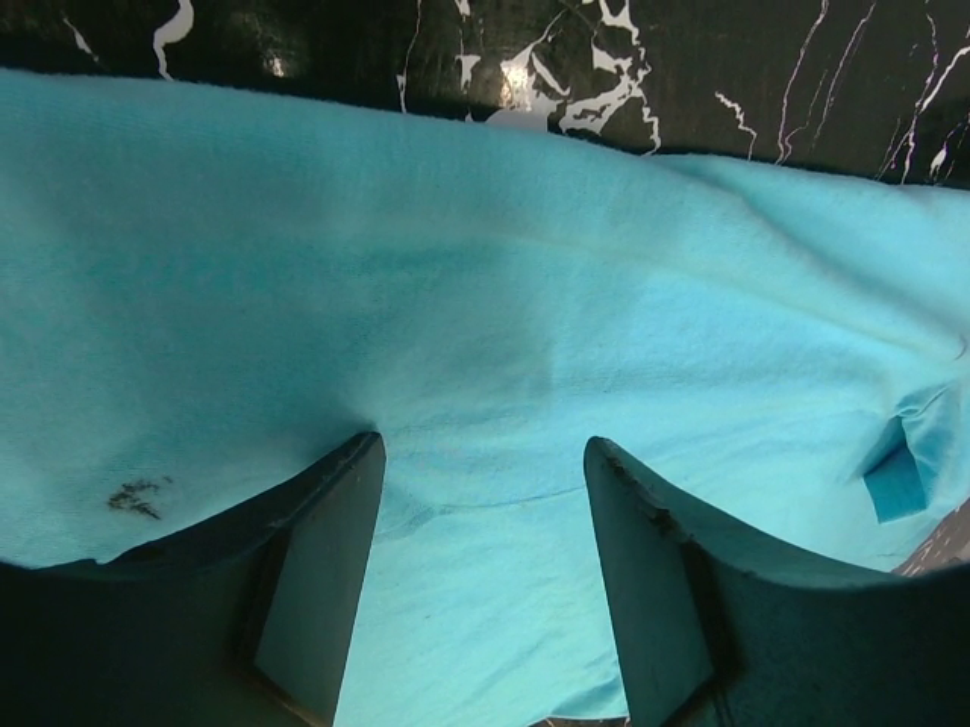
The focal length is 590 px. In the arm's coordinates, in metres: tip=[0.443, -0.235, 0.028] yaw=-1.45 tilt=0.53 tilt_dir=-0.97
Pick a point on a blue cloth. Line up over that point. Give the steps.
Blue cloth: at (247, 279)
Spot straight below the gripper: (460, 419)
Offset right in the image ≈ -0.043 m
Offset up in the image ≈ 0.050 m
Image right, in the arm's axes = (cos(yaw), sin(yaw)) = (cos(-1.45), sin(-1.45)) = (0.121, -0.993)
Image up, in the arm's axes = (-sin(yaw), cos(yaw)) = (0.993, 0.121)
Move = offset right × image right + offset up × image up = -0.043 × (0.121, -0.993) + 0.050 × (0.993, 0.121) = (0.044, 0.049) m
Target = tip + move = (0.443, -0.235) + (0.044, 0.049) = (0.487, -0.186) m
Distance to move = √(0.044² + 0.049²) = 0.066 m
Lined up already (within 0.02 m)? 0.066 ≥ 0.02, so no
